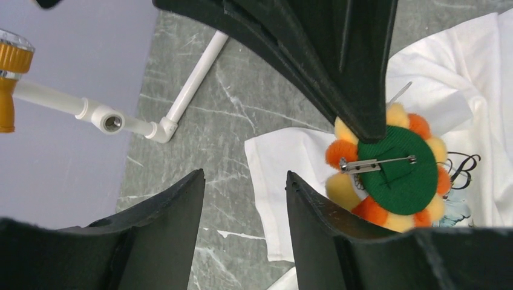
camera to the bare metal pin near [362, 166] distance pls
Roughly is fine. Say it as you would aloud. eleven centimetres
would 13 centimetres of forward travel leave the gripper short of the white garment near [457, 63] yes
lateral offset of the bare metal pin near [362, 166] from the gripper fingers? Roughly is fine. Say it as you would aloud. right five centimetres
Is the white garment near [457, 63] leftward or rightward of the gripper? right
